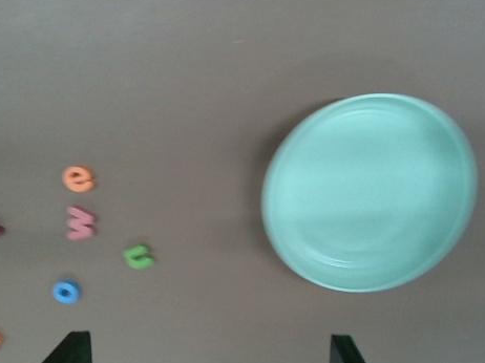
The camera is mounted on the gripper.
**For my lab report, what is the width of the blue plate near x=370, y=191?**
205 millimetres

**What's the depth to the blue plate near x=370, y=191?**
401 millimetres

